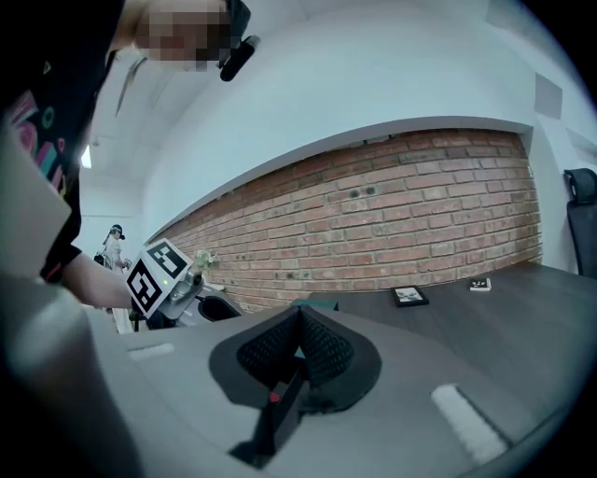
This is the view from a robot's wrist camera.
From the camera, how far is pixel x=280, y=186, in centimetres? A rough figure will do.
73
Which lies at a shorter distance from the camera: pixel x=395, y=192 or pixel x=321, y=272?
pixel x=395, y=192
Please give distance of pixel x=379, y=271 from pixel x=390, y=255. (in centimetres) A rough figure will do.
8
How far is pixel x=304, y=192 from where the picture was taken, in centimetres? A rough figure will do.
67
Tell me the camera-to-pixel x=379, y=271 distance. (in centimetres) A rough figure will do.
54
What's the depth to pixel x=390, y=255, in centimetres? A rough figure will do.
52
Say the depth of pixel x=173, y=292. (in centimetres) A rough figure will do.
16
